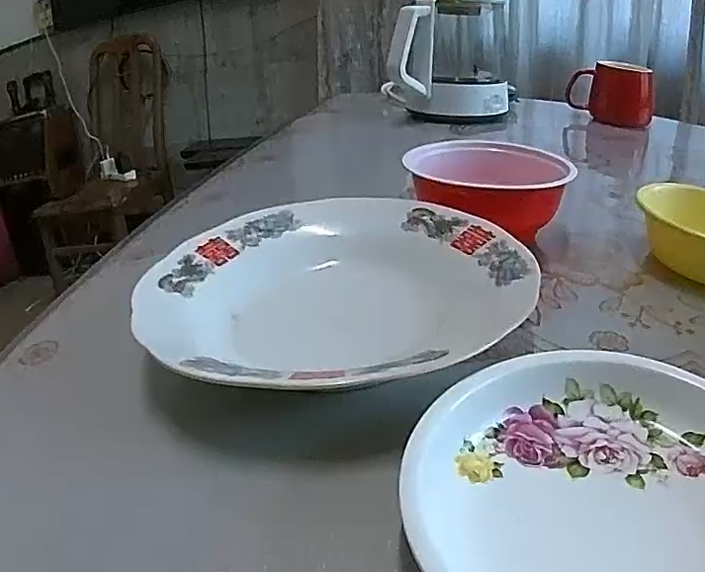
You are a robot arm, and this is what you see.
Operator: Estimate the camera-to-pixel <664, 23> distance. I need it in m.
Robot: 1.62
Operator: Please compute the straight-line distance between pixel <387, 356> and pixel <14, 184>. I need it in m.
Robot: 2.60
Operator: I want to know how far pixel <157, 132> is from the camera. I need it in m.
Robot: 2.23
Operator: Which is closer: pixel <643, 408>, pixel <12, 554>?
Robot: pixel <12, 554>
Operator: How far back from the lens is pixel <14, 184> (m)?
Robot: 2.35
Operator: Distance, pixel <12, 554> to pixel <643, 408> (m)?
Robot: 0.26
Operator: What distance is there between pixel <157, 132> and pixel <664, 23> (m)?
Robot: 1.80
